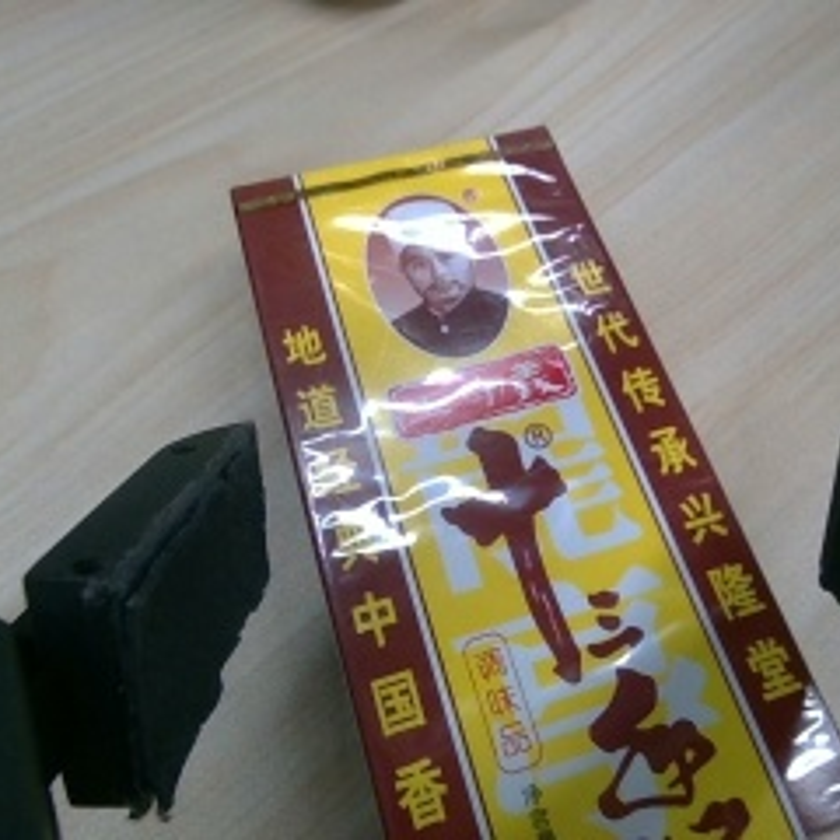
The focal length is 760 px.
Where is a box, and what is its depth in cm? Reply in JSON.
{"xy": [589, 705], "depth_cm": 9.7}
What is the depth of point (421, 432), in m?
0.113
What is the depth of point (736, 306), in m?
0.157
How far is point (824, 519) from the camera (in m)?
0.137
